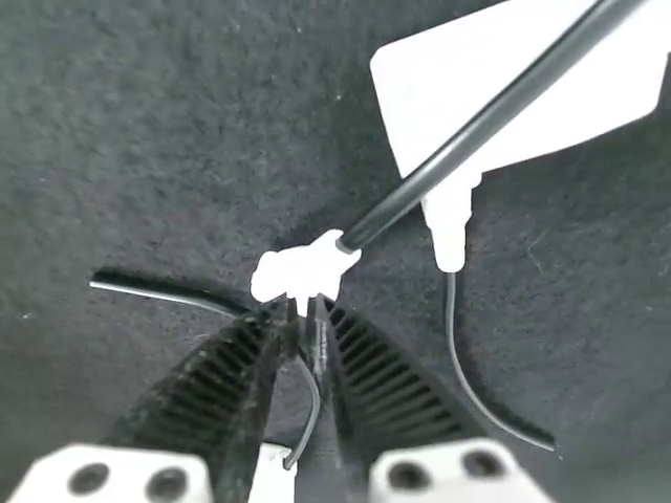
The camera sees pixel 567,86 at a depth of 87 millimetres.
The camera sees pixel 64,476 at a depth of 72 millimetres.
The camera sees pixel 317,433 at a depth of 199 millimetres.
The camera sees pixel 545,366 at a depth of 173 millimetres.
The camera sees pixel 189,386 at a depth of 96 millimetres.
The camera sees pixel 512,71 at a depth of 91 millimetres.
